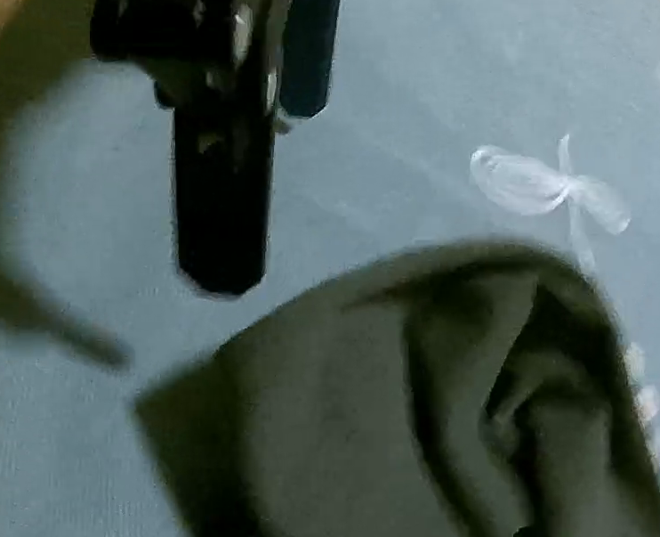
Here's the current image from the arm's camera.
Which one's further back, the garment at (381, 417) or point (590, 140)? point (590, 140)
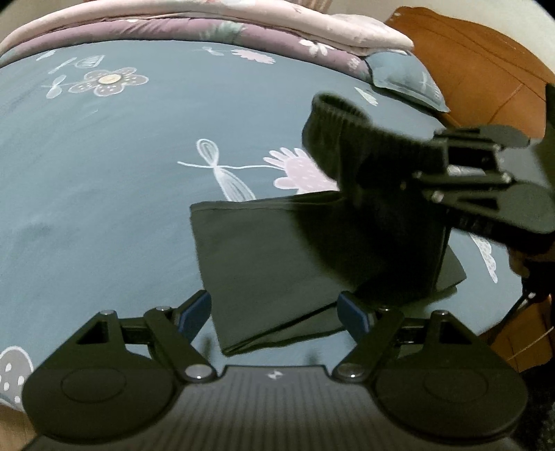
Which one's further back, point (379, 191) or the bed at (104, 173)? the bed at (104, 173)
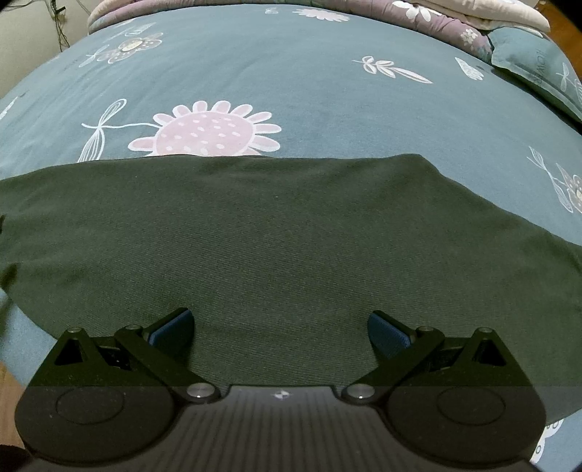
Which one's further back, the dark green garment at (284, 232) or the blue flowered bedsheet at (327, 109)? the blue flowered bedsheet
